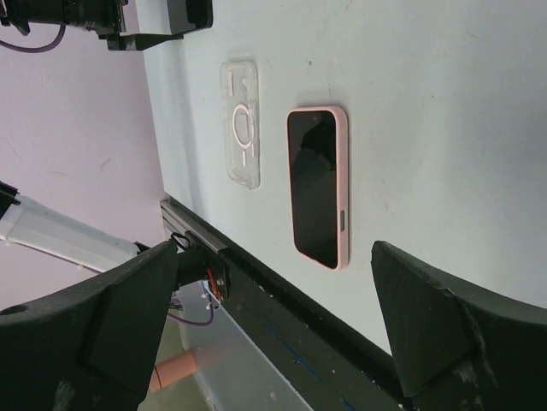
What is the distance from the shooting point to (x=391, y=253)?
0.125m

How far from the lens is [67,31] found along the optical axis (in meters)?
0.690

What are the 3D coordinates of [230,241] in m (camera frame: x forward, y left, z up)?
(0.556, 0.078, -0.055)

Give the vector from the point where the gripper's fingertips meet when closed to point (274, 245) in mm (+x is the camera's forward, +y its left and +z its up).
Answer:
(275, 2, -31)

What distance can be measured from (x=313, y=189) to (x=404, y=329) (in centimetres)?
21.2

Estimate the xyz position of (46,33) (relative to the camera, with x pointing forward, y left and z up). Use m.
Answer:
(0.672, 0.469, 0.353)

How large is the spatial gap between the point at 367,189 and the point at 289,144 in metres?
0.097

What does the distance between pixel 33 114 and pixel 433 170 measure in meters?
0.795

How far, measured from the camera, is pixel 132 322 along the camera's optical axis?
0.101 metres

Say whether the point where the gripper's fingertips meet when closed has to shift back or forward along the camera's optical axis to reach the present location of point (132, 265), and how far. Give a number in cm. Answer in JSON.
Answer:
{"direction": "back", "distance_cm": 4.1}

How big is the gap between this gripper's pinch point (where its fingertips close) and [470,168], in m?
0.133

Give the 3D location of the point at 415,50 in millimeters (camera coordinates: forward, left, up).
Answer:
(211, -88, 100)

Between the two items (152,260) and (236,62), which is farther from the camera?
(236,62)

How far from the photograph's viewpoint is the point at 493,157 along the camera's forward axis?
18.6cm

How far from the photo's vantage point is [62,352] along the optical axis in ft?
0.225

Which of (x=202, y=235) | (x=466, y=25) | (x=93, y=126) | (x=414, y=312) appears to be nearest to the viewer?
(x=414, y=312)

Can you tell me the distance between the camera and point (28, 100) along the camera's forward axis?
68.3cm

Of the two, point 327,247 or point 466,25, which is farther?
point 327,247

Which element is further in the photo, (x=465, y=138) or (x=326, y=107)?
(x=326, y=107)

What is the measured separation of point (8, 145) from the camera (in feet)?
2.245

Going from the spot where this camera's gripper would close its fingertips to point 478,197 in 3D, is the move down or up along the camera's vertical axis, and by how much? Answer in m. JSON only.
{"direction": "up", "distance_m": 0.023}

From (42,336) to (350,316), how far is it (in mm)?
300

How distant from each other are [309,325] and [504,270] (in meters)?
0.245

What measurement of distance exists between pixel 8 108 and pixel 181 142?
36.9cm

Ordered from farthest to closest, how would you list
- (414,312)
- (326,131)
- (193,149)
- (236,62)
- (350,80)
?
(193,149)
(236,62)
(326,131)
(350,80)
(414,312)

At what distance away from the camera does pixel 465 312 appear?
7.6 centimetres

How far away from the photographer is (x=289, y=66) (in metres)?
0.321
